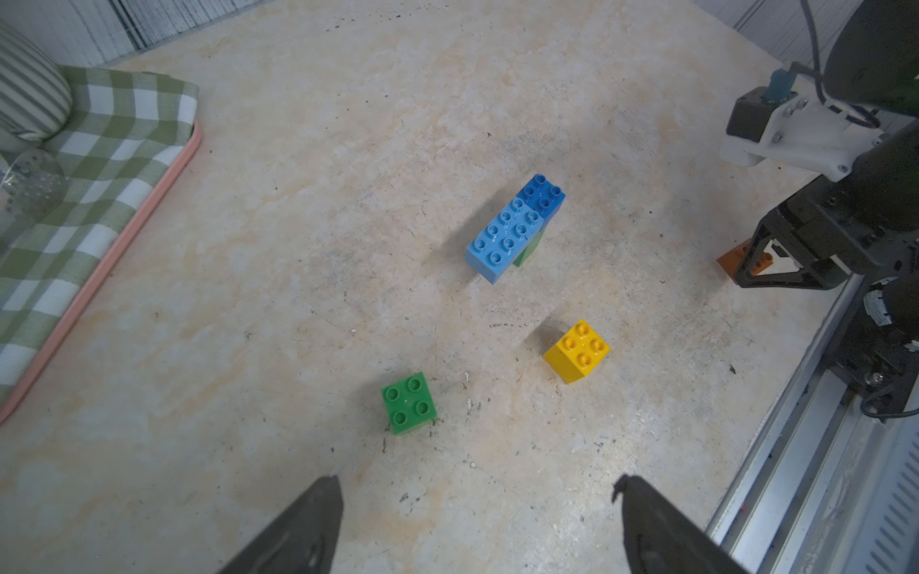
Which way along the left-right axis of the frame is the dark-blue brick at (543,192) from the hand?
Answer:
right
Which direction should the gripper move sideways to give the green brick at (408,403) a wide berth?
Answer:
right
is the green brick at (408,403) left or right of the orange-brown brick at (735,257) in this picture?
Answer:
left
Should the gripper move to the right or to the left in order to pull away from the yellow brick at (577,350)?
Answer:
left
